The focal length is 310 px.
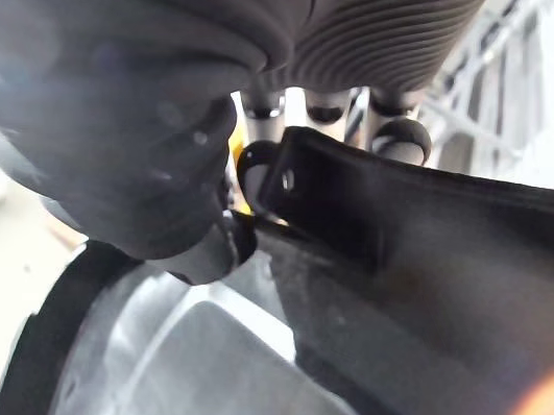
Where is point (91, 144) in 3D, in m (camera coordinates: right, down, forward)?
(-0.030, -0.010, 0.051)

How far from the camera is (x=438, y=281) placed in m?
0.10

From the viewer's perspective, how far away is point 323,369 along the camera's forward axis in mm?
111

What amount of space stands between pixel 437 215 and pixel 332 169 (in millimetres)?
36

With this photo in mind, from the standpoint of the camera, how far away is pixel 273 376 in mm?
117

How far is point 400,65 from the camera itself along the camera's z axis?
8.3cm

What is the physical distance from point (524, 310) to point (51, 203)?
127 millimetres

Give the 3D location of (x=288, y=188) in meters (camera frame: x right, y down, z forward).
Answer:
(0.004, -0.007, 0.112)

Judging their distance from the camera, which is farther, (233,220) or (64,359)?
(64,359)

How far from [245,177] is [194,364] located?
0.08 m

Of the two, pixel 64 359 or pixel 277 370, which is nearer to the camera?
pixel 277 370

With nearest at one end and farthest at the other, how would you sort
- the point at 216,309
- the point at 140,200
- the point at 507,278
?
the point at 140,200, the point at 507,278, the point at 216,309

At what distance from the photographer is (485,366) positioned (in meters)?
0.10

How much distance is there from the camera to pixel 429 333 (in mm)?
101

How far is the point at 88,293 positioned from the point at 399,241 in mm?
166

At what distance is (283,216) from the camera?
11.4 centimetres

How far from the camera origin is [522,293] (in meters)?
0.09

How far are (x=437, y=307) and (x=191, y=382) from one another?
10.1 cm

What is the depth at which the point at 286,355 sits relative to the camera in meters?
0.12

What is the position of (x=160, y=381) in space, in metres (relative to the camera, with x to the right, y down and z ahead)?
(-0.052, 0.078, 0.140)

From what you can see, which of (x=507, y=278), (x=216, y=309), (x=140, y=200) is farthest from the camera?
(x=216, y=309)

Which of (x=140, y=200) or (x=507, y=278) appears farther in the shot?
(x=507, y=278)

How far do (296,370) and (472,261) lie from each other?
71 millimetres
